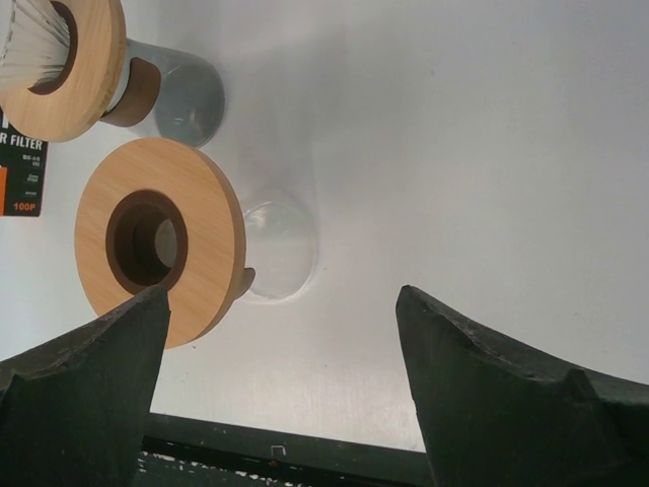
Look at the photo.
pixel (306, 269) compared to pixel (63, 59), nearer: pixel (63, 59)
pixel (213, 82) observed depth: 0.38 m
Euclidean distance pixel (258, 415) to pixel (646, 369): 0.28 m
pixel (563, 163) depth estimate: 0.29 m
